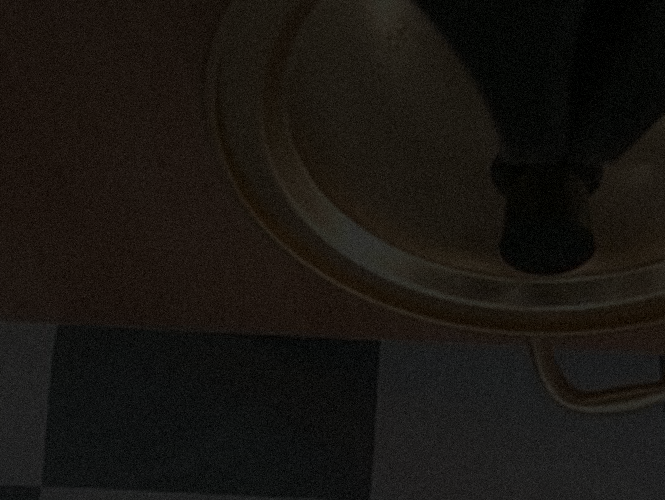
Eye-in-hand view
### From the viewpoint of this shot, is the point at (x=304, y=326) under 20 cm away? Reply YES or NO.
NO

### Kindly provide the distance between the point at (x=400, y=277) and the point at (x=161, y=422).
21 cm

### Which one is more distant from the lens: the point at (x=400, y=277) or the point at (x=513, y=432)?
the point at (x=513, y=432)

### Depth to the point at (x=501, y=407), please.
47 cm

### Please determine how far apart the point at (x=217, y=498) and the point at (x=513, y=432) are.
15 cm

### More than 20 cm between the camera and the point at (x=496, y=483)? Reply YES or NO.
YES

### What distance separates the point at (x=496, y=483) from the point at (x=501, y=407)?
4 cm

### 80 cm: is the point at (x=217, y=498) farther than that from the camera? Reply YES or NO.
NO

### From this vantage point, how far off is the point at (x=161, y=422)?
46 cm

